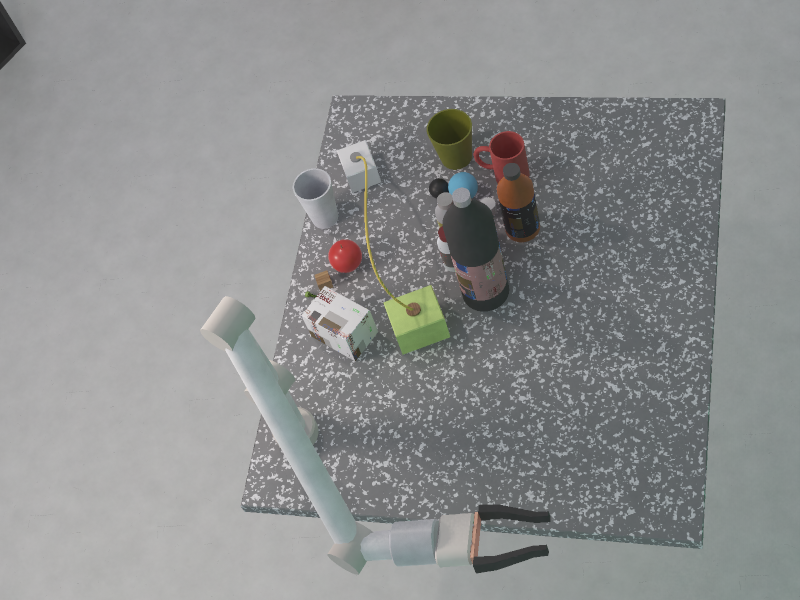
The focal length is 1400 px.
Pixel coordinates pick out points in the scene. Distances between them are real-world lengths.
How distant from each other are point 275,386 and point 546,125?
0.88 m

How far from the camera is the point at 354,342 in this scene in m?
2.52

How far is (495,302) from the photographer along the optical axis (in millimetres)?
2539

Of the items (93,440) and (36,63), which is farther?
(36,63)

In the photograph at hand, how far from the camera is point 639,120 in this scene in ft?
8.90

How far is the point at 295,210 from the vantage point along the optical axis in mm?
3840

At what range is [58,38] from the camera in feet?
14.27

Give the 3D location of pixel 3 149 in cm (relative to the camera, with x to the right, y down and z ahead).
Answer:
(-117.8, -44.7, 415.4)

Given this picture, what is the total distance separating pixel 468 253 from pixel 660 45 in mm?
1745

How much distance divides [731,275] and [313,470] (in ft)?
5.37

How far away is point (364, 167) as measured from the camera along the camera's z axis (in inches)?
106.59

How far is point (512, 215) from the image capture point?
8.353 ft

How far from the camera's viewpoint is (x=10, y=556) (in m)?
3.46

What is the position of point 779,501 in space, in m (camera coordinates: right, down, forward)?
(0.861, 0.457, 3.170)

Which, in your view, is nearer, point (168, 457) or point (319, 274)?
point (319, 274)

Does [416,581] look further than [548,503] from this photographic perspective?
Yes

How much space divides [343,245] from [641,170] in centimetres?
58.3
